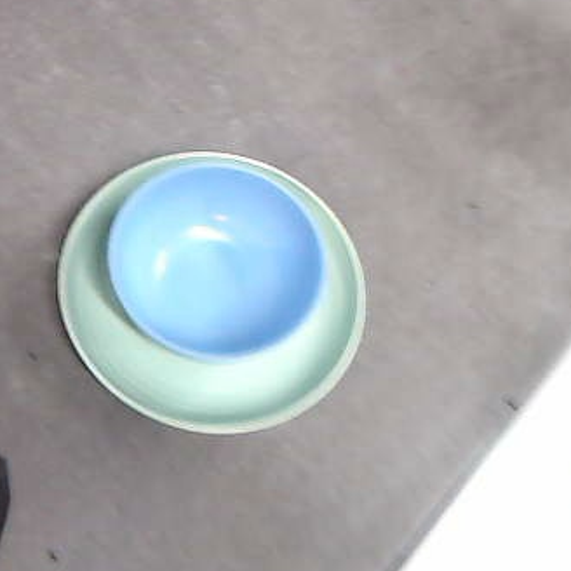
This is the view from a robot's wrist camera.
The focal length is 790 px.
Advance the TCP 30 centimetres along its approach direction: would it remain short of the bowl at (x=214, y=258)? Yep.
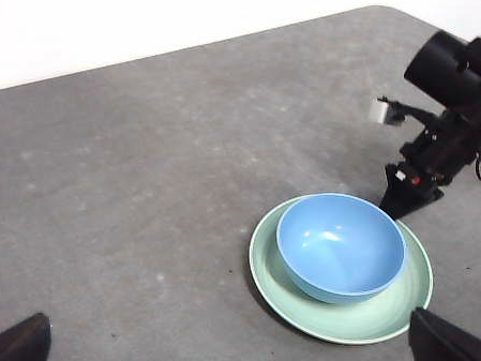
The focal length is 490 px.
Advance the TCP 10 centimetres along its approach direction: would it remain short of the plate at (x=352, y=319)? Yep.
